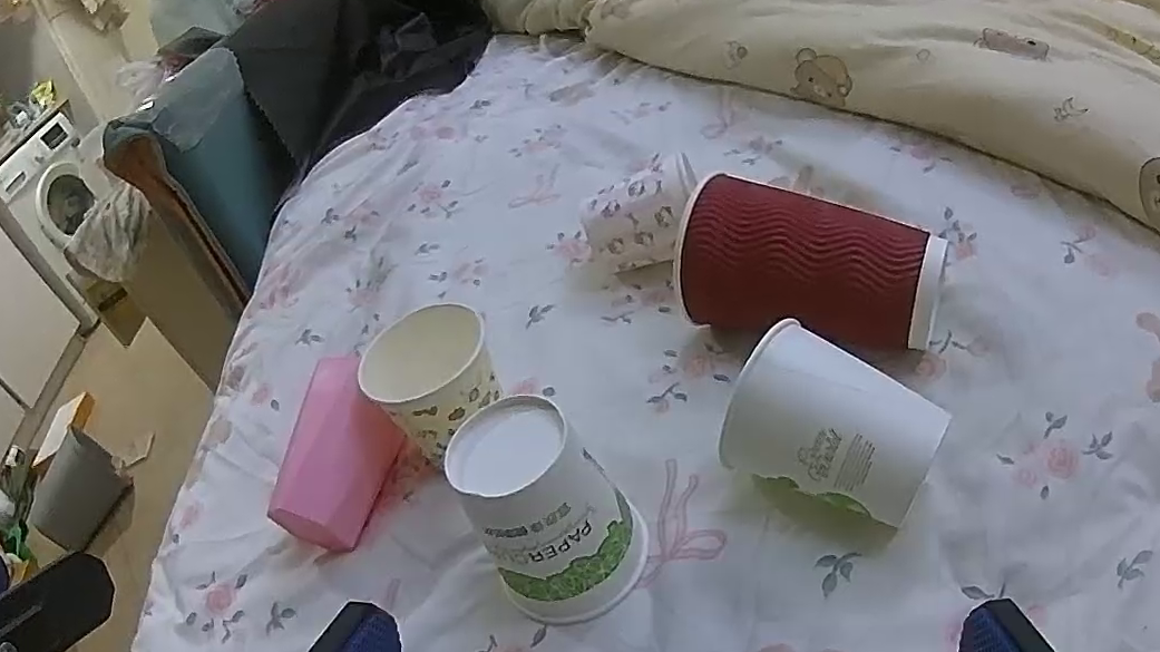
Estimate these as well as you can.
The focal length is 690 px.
> To approach the red ribbed cup at x=764, y=252 from the side away from the patterned cream cup at x=425, y=368, do I come in from the right or left, in the camera view?
(A) left
(B) right
(B)
> Sweeping across the picture rightward, which of the white-and-green cup at x=567, y=544 or the red ribbed cup at x=764, y=252 gets touched first?
(A) the white-and-green cup
(B) the red ribbed cup
(A)
